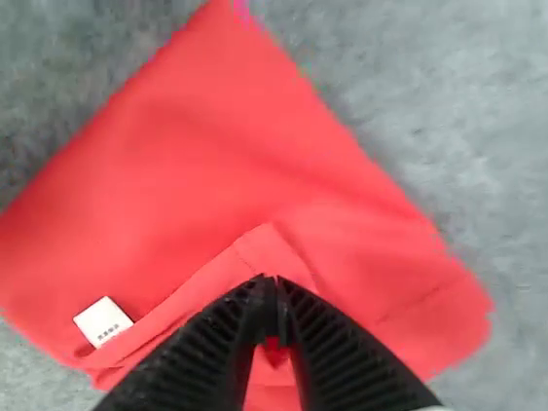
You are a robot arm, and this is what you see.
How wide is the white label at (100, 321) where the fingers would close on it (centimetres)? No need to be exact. 2 centimeters
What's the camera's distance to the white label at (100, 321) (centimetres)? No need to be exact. 19 centimeters
